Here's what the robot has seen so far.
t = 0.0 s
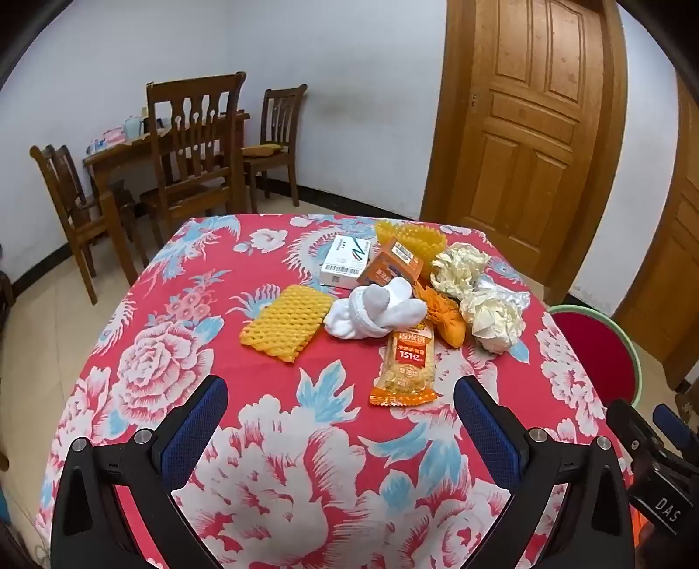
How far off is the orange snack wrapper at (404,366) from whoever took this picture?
8.0 in

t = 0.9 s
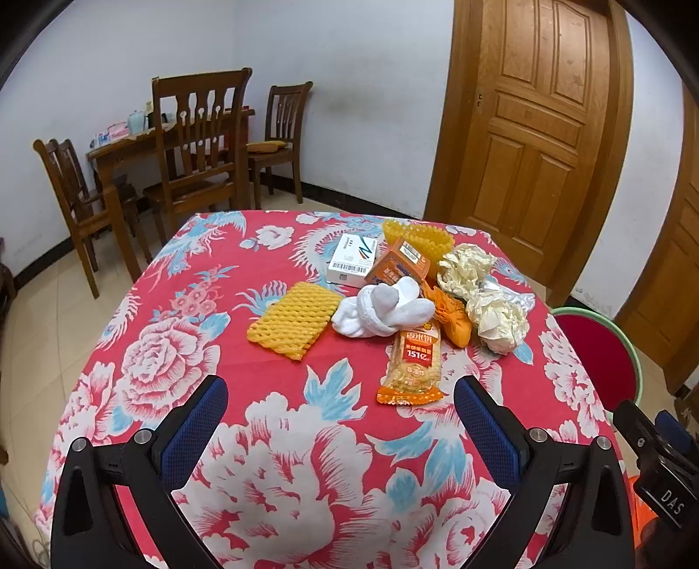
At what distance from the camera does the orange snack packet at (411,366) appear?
7.9 in

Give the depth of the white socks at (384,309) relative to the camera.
8.6 in

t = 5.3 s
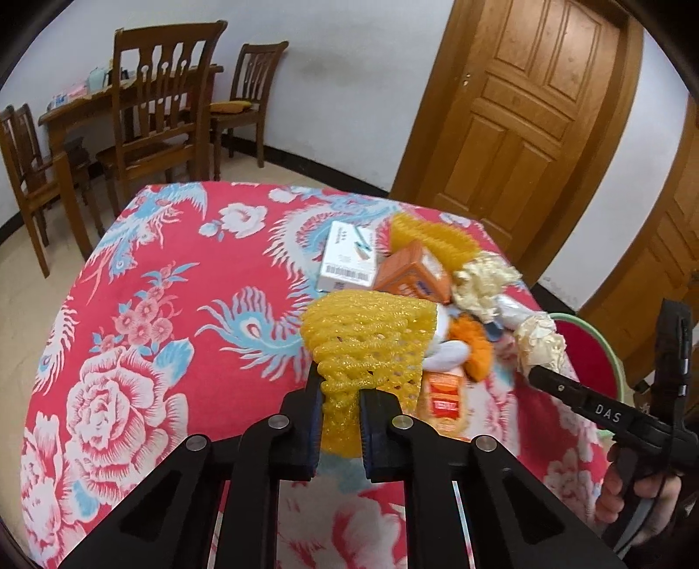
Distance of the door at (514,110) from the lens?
37.1 in

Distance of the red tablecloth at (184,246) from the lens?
9.4 in

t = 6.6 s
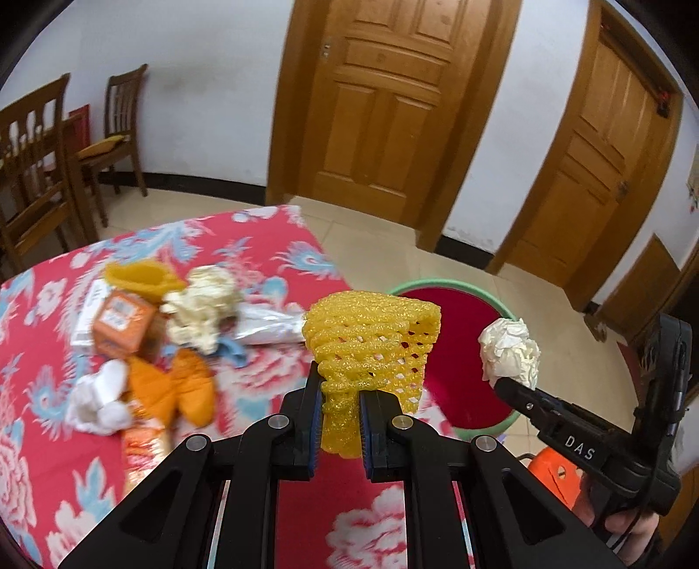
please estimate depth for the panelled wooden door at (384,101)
43.5 in

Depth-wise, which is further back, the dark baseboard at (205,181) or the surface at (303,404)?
the dark baseboard at (205,181)

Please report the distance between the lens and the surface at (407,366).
4.1 in

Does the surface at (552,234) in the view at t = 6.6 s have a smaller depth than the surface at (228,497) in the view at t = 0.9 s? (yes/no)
no

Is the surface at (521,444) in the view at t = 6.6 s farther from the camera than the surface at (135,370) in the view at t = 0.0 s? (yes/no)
yes

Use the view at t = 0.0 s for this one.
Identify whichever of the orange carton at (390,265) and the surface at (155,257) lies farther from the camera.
the surface at (155,257)

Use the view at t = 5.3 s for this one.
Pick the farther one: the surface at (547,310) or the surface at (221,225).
the surface at (547,310)

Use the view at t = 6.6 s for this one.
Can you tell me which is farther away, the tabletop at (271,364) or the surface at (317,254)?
the surface at (317,254)

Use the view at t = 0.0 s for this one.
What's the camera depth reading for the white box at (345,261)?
12.4 in

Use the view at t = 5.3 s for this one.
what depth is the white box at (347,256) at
9.7 in

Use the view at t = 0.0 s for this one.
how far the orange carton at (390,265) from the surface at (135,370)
10.5 in

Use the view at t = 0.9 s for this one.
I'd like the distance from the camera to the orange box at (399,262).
10.0 in

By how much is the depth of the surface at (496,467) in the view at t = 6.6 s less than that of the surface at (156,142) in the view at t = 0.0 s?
25.1 in

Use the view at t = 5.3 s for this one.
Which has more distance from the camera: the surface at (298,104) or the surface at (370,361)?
the surface at (298,104)

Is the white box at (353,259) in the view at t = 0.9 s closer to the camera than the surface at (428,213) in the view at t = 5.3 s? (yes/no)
yes

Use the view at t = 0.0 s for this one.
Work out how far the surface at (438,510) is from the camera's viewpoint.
5.2 in

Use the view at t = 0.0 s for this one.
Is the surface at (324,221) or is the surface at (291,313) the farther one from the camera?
the surface at (324,221)

